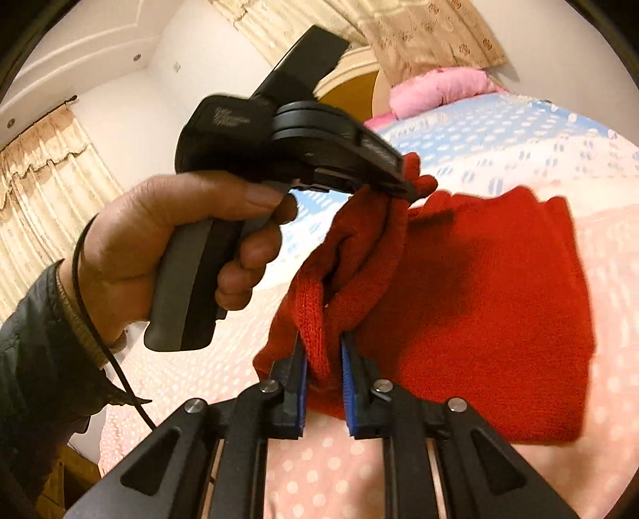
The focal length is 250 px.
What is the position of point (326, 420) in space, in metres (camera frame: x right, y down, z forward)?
(0.003, 0.106, 0.158)

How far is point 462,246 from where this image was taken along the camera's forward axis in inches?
7.11

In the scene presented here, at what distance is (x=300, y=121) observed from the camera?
0.074 m

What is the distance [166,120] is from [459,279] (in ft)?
8.639

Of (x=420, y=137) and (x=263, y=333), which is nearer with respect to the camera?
(x=263, y=333)

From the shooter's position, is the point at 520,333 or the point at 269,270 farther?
the point at 269,270

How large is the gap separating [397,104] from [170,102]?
224.7 centimetres

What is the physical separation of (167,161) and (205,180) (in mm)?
2256

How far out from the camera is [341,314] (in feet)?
0.402

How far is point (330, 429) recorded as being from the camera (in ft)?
0.493

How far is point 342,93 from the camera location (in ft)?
4.210

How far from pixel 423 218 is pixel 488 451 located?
22.8 centimetres

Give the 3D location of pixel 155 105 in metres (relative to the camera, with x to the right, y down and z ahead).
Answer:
(-1.627, -1.662, 1.532)

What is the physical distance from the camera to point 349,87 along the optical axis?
1.235 metres

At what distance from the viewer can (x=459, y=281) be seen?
157 millimetres

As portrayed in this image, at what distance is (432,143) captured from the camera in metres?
0.481

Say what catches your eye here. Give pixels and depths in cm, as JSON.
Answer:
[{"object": "sweater", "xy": [499, 288], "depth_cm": 13.3}]

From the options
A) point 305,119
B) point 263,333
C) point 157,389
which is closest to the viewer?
point 305,119
